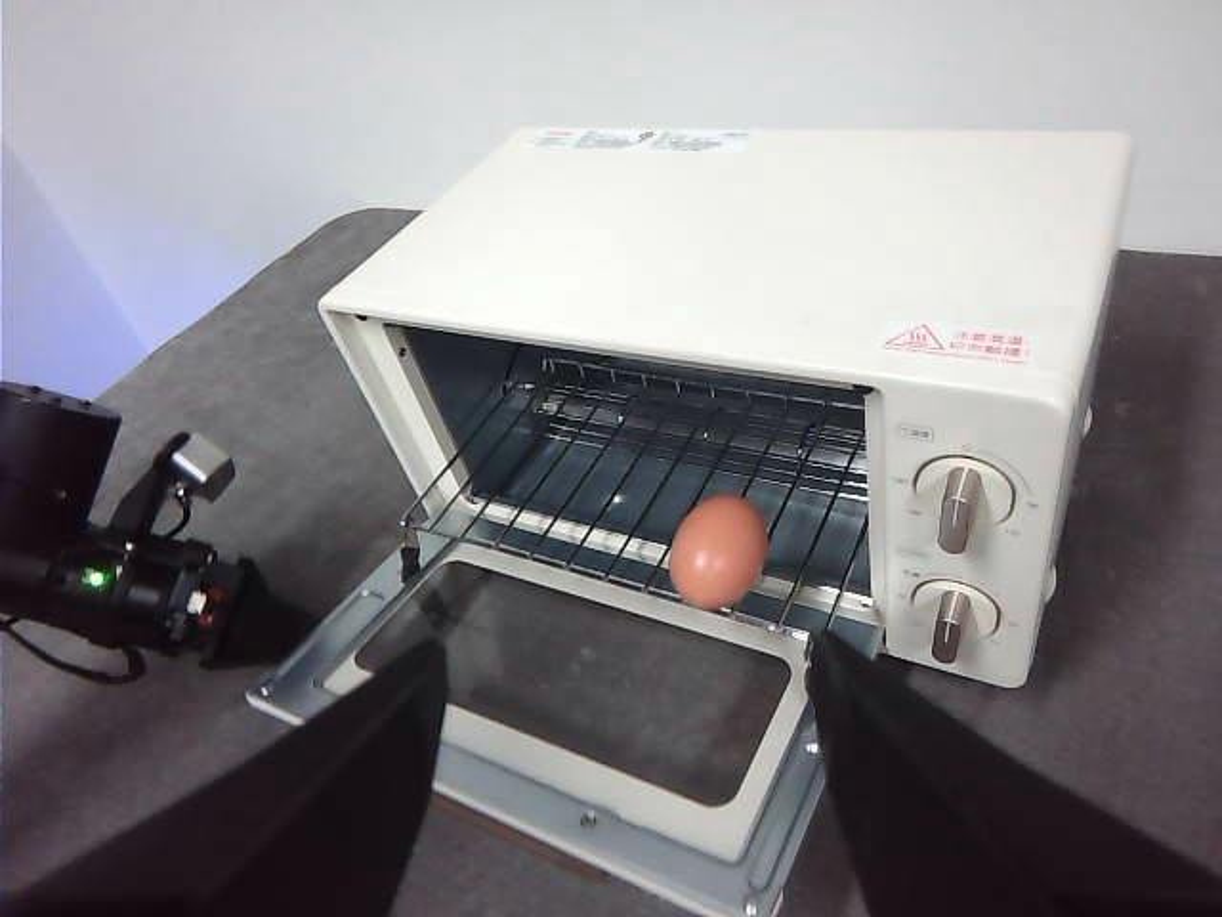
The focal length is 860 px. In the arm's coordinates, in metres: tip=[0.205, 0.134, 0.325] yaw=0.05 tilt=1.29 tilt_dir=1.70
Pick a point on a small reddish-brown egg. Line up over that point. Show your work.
Small reddish-brown egg: pixel (720, 551)
Spot straight below the gripper: below the image
Error right in the image ≈ -0.003 m
Error up in the image ≈ 0.216 m
Image right, in the arm's axes = (cos(yaw), sin(yaw)) = (cos(0.05), sin(0.05)) = (0.999, 0.050)
Image up, in the arm's axes = (-sin(yaw), cos(yaw)) = (-0.050, 0.999)
Move = error right × image right + error up × image up = -0.003 × (0.999, 0.050) + 0.216 × (-0.050, 0.999) = (-0.014, 0.216) m
New position = tip + move = (0.205, 0.134) + (-0.014, 0.216) = (0.191, 0.350) m
Length of the move = √((-0.014)² + 0.216²) = 0.216 m
Lined up before moving (within 0.02 m)? 0.216 ≥ 0.02, so no
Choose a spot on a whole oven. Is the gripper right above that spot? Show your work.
Whole oven: pixel (802, 230)
Spot straight below the gripper: below the image
Error right in the image ≈ 0.062 m
Error up in the image ≈ 0.304 m
Image right, in the arm's axes = (cos(yaw), sin(yaw)) = (cos(0.05), sin(0.05)) = (0.999, 0.050)
Image up, in the arm's axes = (-sin(yaw), cos(yaw)) = (-0.050, 0.999)
Move = error right × image right + error up × image up = 0.062 × (0.999, 0.050) + 0.304 × (-0.050, 0.999) = (0.047, 0.307) m
New position = tip + move = (0.205, 0.134) + (0.047, 0.307) = (0.252, 0.441) m
Length of the move = √(0.047² + 0.307²) = 0.311 m
Lined up (within 0.02 m)? 0.311 ≥ 0.02, so no
